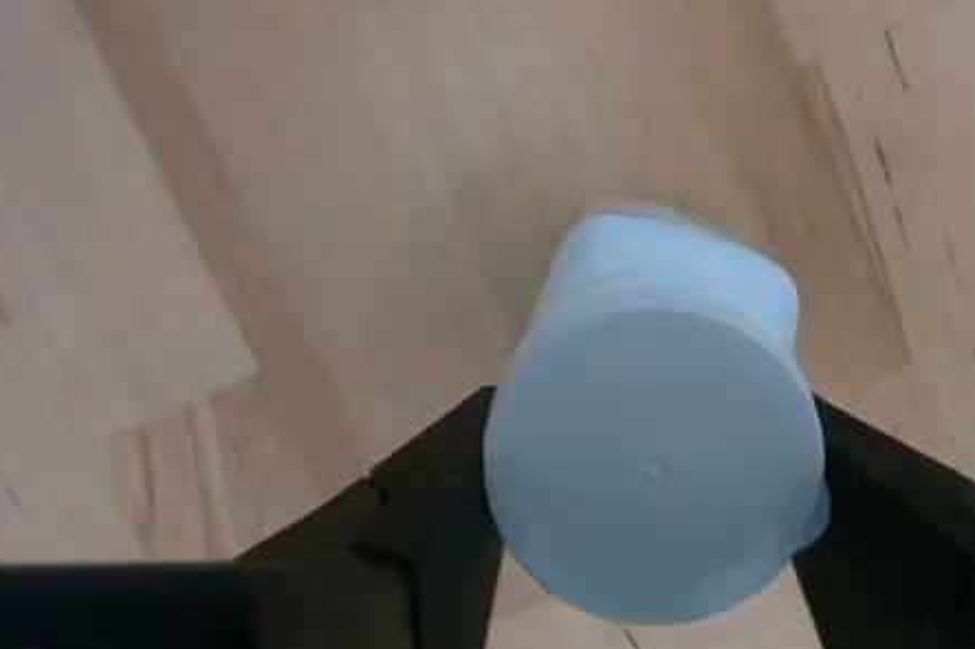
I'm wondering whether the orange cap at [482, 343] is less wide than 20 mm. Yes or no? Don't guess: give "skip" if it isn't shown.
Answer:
skip
